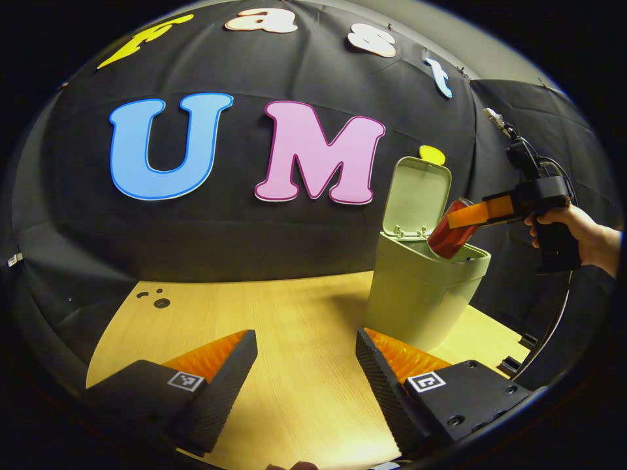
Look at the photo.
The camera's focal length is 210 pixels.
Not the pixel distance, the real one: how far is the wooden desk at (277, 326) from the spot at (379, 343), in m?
Roughly 0.41 metres.
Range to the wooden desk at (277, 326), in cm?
46 centimetres.
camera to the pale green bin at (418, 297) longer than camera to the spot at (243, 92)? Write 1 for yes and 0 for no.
0
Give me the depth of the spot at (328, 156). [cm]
The spot at (328, 156) sits about 52 centimetres away.
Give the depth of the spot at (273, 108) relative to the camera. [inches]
Looks like 16 inches.
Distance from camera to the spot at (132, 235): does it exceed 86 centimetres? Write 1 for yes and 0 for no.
0
